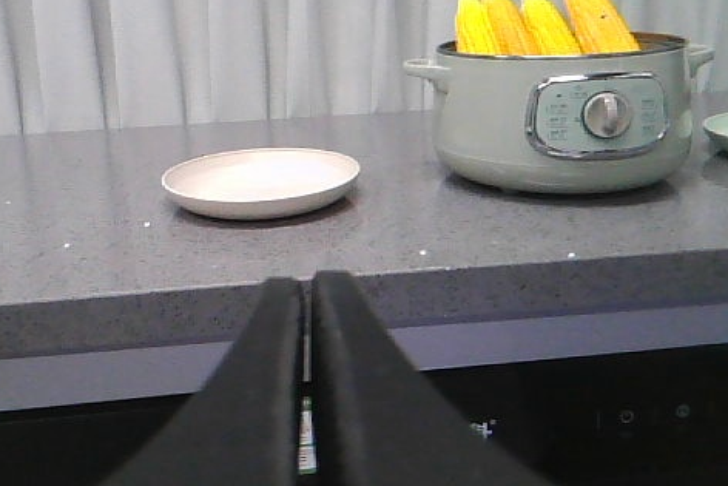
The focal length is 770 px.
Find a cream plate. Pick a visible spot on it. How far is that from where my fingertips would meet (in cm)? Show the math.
Where the fingertips would meet: pixel (305, 325), depth ~ 12.0 cm
Cream plate: pixel (261, 179), depth ~ 78.7 cm
Forward = object depth - fingertip depth = 78.7 - 12.0 = 66.7 cm
Right of the fingertips ~ -4.3 cm
Down from the fingertips ~ 1.7 cm
Total distance = sqrt(forward**2 + right**2 + down**2) = sqrt(66.7**2 + (-4.3)**2 + 1.7**2) = 66.9 cm
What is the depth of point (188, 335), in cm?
55.7
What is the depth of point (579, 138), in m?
0.654
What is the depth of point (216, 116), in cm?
116.0
